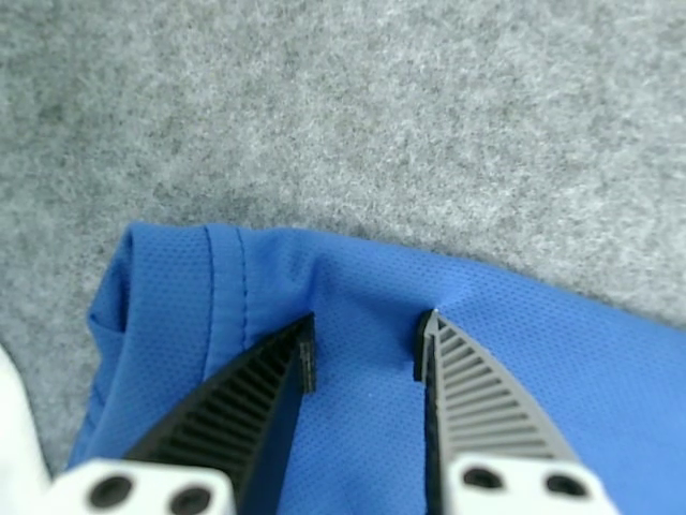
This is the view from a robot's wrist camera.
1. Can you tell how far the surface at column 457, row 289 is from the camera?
5.1 in
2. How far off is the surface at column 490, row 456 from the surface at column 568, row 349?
2.7 in
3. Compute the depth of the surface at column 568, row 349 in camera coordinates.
5.2 in
